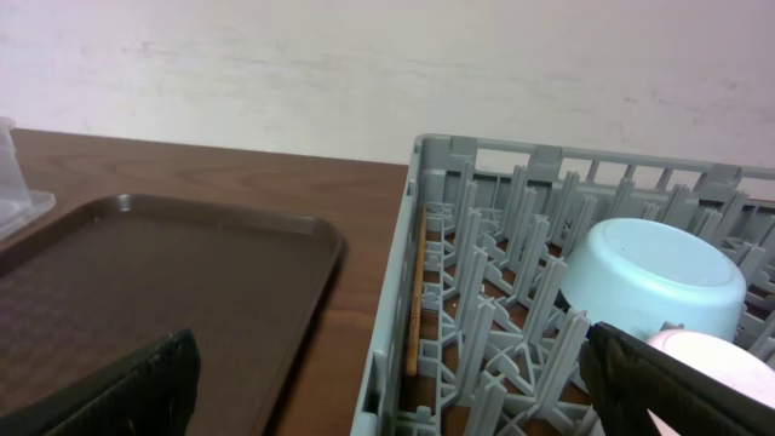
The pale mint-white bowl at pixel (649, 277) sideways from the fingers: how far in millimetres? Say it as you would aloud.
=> right by one hundred seventy millimetres
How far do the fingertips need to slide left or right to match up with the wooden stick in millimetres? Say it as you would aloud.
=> right by twenty millimetres
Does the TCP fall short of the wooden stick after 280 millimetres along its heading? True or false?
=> false
